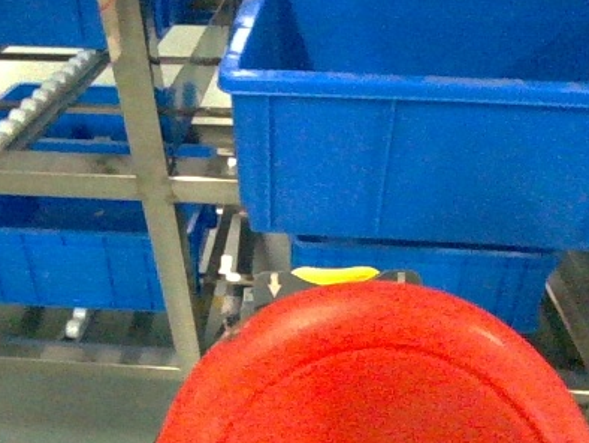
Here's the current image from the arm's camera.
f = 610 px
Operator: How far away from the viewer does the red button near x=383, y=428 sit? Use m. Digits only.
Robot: 0.072
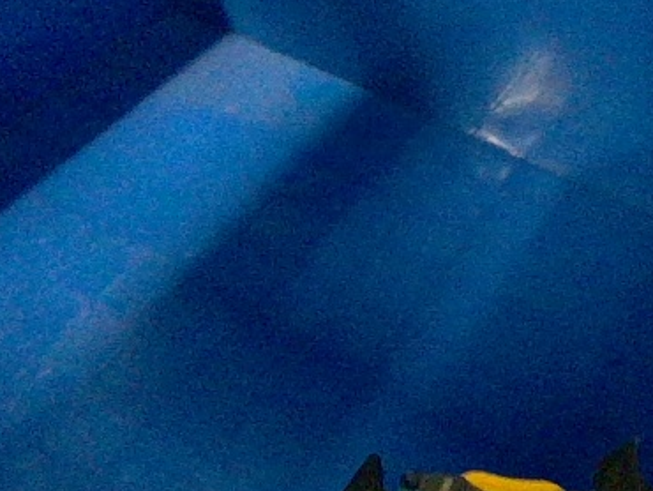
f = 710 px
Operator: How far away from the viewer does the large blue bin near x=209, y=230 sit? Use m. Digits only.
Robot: 0.366
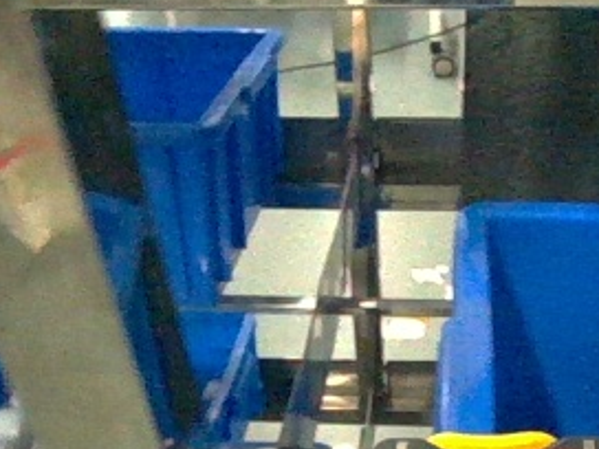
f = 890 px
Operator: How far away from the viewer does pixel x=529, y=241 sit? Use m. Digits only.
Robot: 0.495
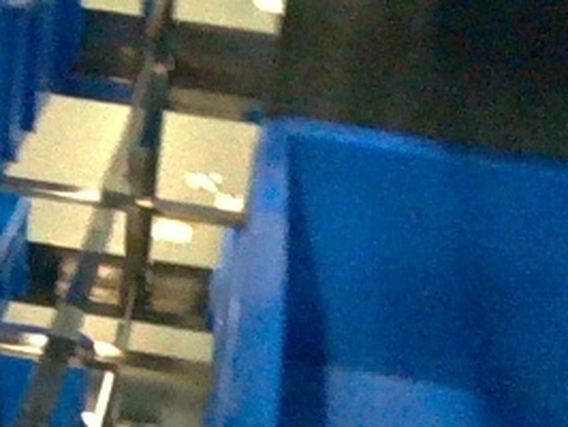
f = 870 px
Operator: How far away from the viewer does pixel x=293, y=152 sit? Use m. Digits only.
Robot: 0.487
